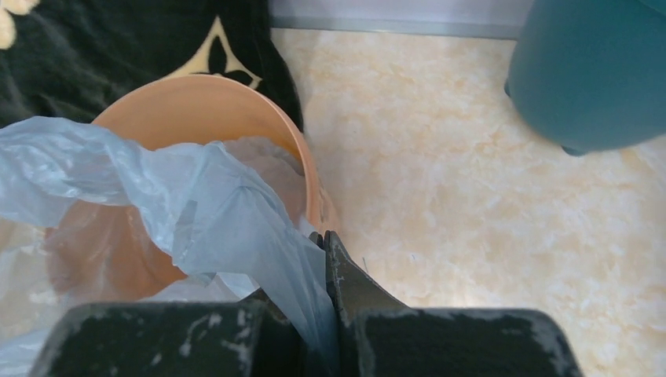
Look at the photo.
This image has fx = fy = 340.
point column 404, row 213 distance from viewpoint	47.9 cm
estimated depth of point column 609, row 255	42.1 cm
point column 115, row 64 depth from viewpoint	41.1 cm
